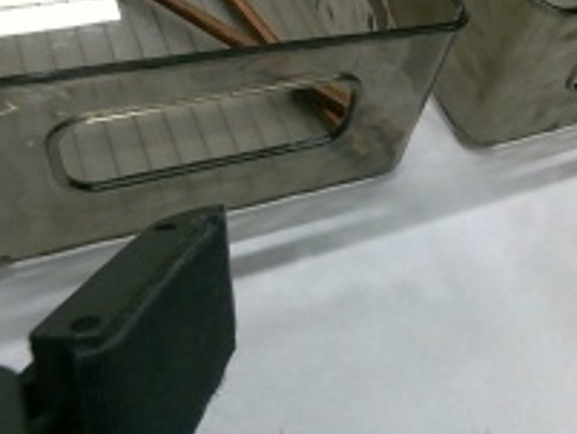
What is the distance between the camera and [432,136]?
0.256m

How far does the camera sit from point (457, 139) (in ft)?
0.844

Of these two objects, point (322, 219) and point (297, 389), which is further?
point (322, 219)

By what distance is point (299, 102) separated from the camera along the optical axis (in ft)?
0.834

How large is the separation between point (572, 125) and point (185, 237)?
0.235 m

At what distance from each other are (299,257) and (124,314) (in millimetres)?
147

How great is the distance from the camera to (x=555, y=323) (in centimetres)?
21.3

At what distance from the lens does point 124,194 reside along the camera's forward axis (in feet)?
0.634

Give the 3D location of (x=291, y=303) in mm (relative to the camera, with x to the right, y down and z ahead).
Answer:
(2, 28, 208)

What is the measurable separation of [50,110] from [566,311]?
0.583ft

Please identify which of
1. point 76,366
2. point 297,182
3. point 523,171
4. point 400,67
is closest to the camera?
point 76,366

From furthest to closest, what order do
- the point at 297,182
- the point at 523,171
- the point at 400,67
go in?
the point at 523,171
the point at 297,182
the point at 400,67

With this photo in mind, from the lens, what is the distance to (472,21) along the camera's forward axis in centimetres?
22.4

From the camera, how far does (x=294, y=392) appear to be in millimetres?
192

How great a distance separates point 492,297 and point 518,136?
0.261ft

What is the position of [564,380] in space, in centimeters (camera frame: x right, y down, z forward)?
(9.4, 5.7, 20.1)

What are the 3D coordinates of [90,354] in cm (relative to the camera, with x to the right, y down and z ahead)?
(-1.9, 1.4, 6.7)

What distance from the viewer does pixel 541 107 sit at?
24.1 cm

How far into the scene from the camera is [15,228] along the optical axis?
0.623 feet

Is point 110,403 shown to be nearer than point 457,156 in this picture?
Yes

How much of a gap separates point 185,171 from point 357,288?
6.8 cm

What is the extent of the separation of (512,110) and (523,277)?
66mm
